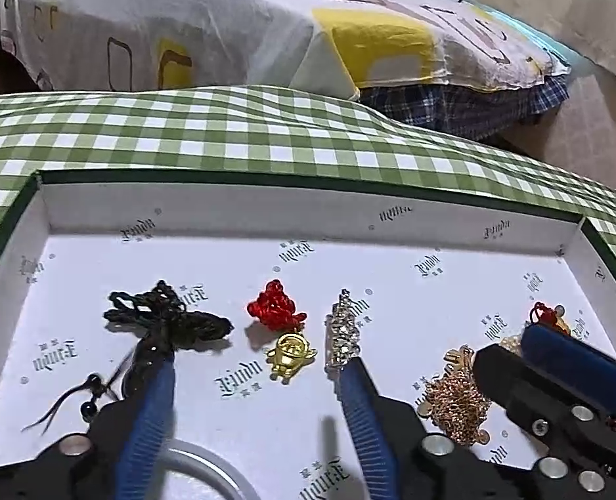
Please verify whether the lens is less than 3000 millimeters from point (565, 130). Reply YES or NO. YES
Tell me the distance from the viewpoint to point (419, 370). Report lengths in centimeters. It's roughly 16.1 centimeters from the lens.
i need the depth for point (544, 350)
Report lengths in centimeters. About 13.8 centimeters from the camera.
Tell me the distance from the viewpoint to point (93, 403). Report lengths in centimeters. Somewhere near 11.9 centimeters.
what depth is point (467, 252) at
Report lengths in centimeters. I'd estimate 22.5 centimeters.
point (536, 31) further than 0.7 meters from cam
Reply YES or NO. YES
